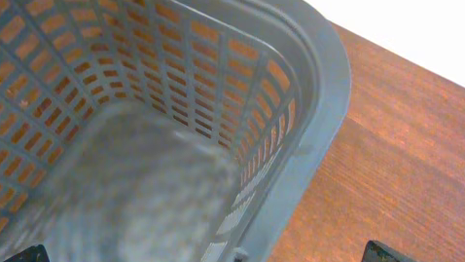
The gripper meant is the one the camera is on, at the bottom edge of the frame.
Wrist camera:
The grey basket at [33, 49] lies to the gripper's left.
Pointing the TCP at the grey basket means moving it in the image up.
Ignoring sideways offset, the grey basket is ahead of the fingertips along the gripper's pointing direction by 26.1 centimetres.
